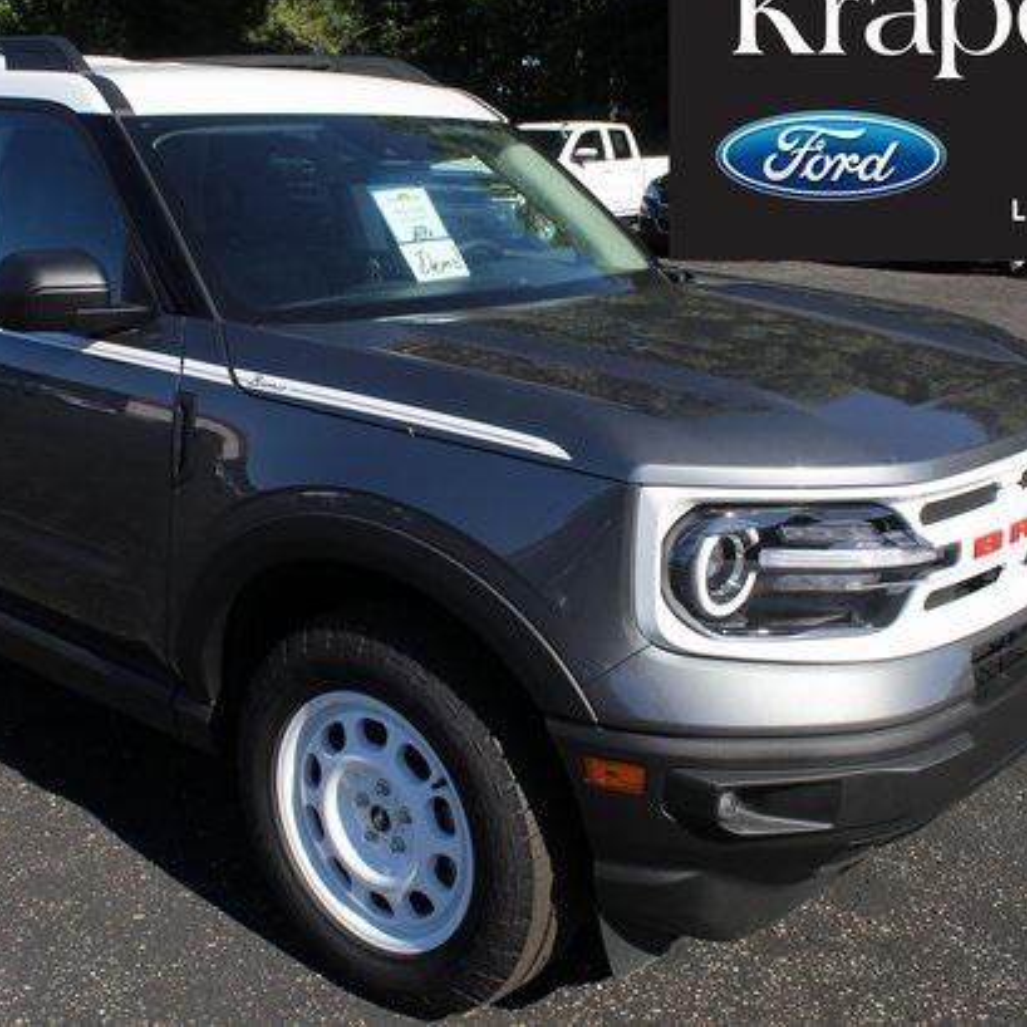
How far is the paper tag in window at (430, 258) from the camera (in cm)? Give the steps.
Endpoints: (399, 244), (469, 276)
Real size ≈ 18.6 cm
Apparent size = sqrt((469 - 399)^2 + (276 - 244)^2) = 77 px
Focal length ≈ 1480 px
Distance from the camera = focal length * real size / apparent size = 1480 * 18.6 / 77 = 357.5 cm
